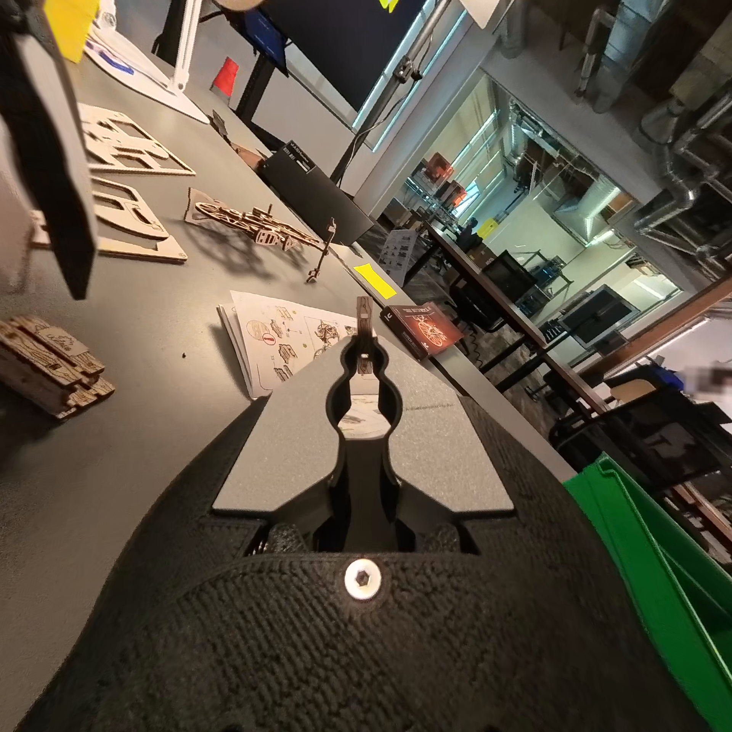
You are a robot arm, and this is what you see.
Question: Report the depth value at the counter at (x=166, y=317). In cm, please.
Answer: Approximately 19.9 centimetres.

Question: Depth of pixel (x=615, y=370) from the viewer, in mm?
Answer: It's roughly 4408 millimetres from the lens.

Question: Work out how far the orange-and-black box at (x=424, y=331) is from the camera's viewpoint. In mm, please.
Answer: The orange-and-black box at (x=424, y=331) sits about 474 millimetres away.

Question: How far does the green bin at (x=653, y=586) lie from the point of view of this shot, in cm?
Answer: Around 18.2 centimetres.

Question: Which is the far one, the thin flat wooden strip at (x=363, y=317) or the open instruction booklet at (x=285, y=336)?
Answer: The open instruction booklet is further.

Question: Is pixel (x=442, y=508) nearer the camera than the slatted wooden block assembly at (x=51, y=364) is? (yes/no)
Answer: yes

